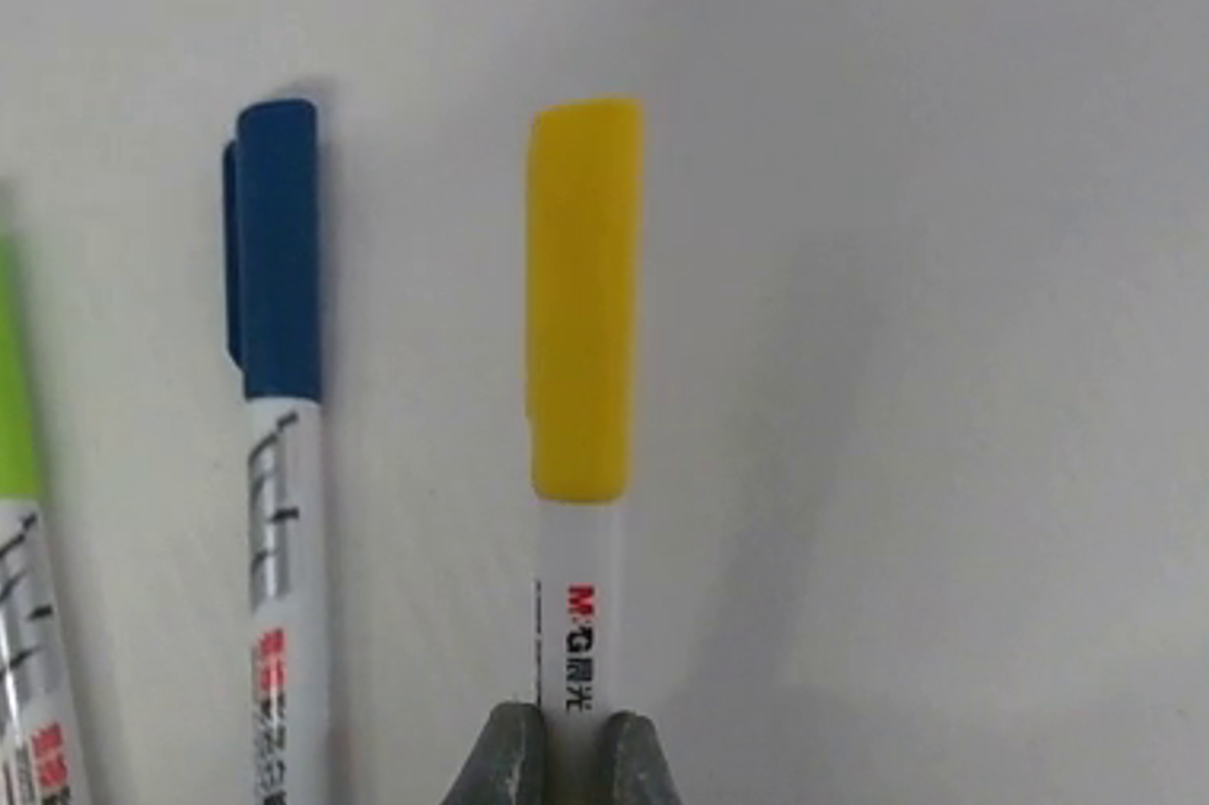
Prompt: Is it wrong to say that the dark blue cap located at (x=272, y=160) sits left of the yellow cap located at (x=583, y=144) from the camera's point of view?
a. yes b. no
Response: b

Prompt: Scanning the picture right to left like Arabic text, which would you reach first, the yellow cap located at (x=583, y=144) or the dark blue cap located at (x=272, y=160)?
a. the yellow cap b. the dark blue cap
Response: a

